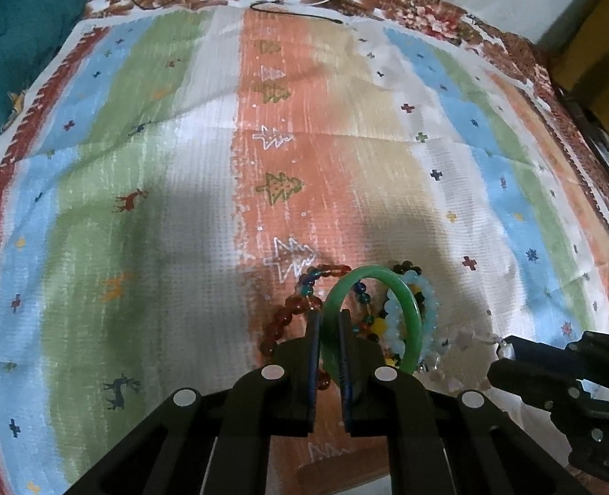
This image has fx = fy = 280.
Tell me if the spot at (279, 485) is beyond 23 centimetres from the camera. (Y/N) N
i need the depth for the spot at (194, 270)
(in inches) 8.0 inches
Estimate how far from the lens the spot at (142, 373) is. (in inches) 6.3 inches
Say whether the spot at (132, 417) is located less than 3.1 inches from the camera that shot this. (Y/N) N
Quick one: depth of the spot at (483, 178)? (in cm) 31.8 centimetres
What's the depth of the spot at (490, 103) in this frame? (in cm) 45.4 centimetres
